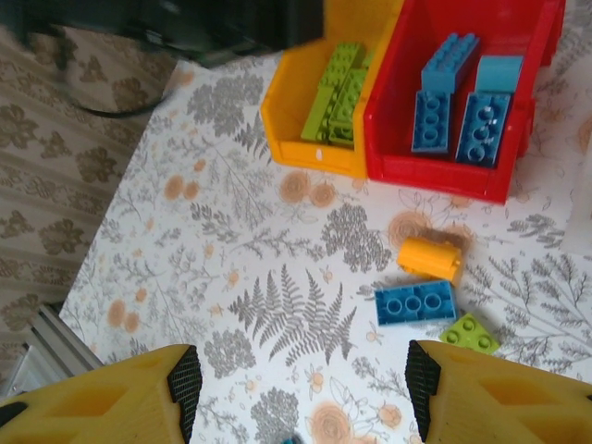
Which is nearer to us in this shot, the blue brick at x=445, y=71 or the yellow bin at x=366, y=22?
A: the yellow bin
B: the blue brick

B: the blue brick

